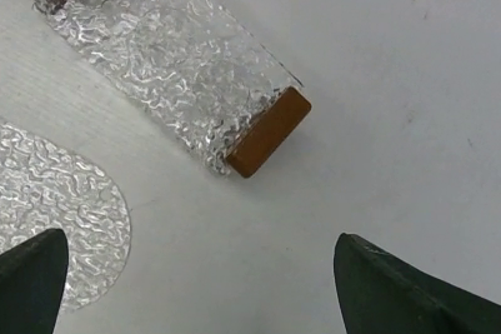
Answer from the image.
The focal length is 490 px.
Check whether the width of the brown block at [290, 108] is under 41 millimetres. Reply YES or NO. YES
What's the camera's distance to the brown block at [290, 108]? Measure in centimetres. 28.7
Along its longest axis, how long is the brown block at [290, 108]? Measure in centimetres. 5.8
